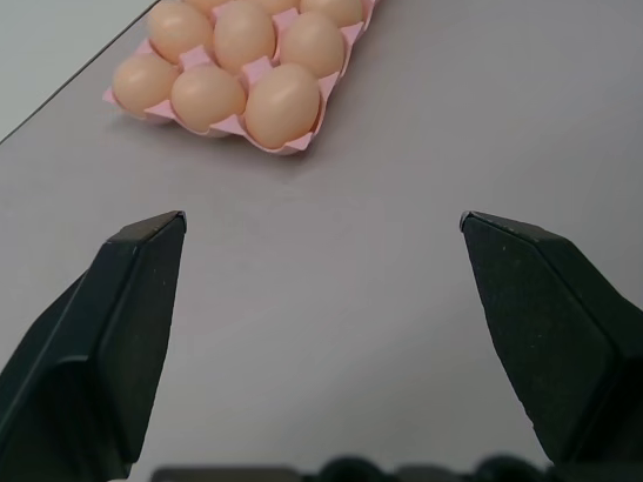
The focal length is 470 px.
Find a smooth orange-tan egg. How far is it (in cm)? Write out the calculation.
Position in the image: (206, 94)
Opposite edges: (176, 111), (236, 80)
Apparent size = √((236 − 176)² + (111 − 80)²) = 68 px
True size ≈ 4.0 cm
Distance from the camera = focal length × true size ÷ apparent size = 470 × 4.0 ÷ 68 = 27.6 cm
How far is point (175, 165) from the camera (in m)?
0.28
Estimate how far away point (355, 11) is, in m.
0.28
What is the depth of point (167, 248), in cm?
8.8
